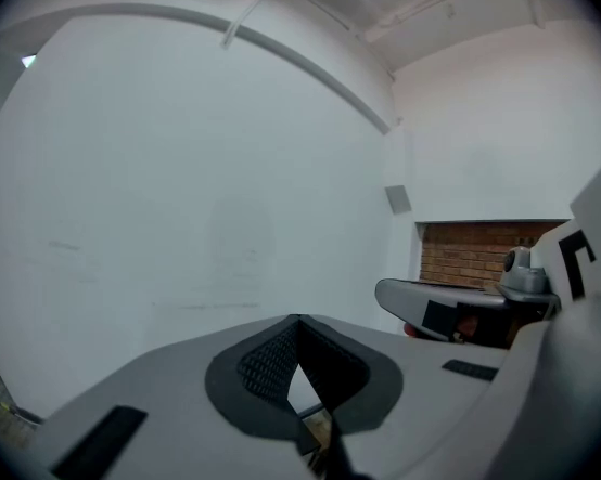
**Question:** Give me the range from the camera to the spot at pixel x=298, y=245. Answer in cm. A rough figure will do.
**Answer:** 68

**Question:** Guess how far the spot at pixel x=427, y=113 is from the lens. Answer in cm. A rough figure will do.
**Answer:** 92

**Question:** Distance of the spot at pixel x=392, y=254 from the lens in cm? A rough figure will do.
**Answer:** 111

